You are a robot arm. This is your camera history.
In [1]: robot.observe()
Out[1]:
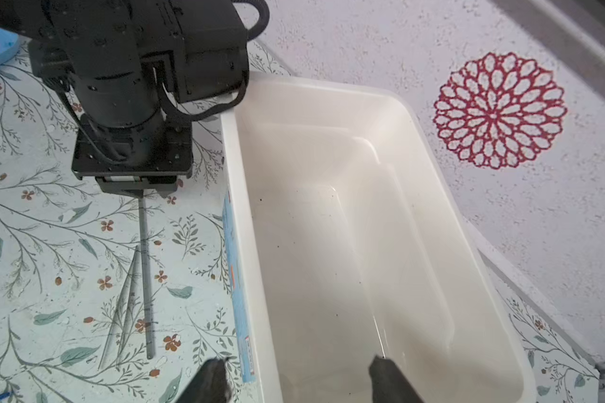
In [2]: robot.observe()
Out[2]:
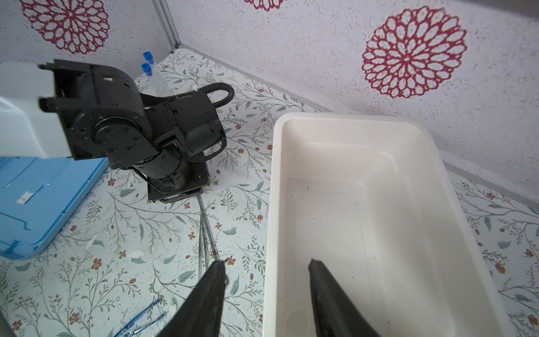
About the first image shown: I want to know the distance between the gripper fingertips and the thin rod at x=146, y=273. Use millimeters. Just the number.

315

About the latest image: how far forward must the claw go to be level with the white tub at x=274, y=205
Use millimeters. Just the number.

125

